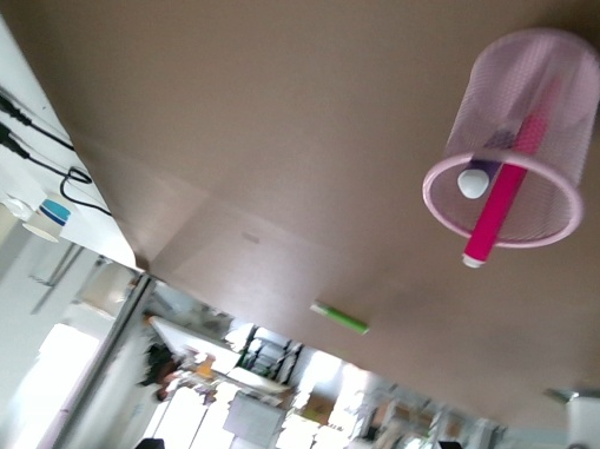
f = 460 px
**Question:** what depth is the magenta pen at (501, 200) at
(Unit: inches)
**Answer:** About 10.6 inches

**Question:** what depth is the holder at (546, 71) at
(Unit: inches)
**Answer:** About 10.2 inches

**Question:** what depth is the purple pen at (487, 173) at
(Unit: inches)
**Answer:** About 9.4 inches

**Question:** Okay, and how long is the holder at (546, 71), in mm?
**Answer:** About 125 millimetres

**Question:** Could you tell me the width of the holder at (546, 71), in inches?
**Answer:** About 3.0 inches

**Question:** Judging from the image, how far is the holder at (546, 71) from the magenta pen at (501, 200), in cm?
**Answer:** About 7.6 centimetres

